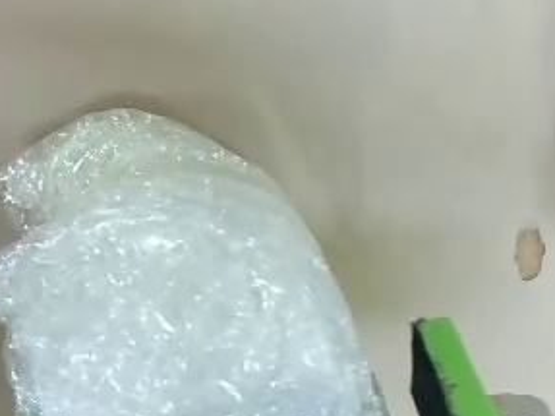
Operator: What's the camera's distance to point [149, 335]? Give it in centimeters. Leave out the unit.
Robot: 10.6
Operator: So how far is point [136, 351] from point [157, 327]? Give it in centimeters. Leave out the unit.
Robot: 0.5
Operator: How far from point [395, 169] is point [149, 335]? Give it in centimeters. Leave out the unit.
Robot: 9.4
Operator: Is point [136, 351] or point [397, 262] the nearer one?
Robot: point [136, 351]
Operator: Depth to point [109, 279], please. Give it in centimeters. Leave out the unit.
Robot: 10.6
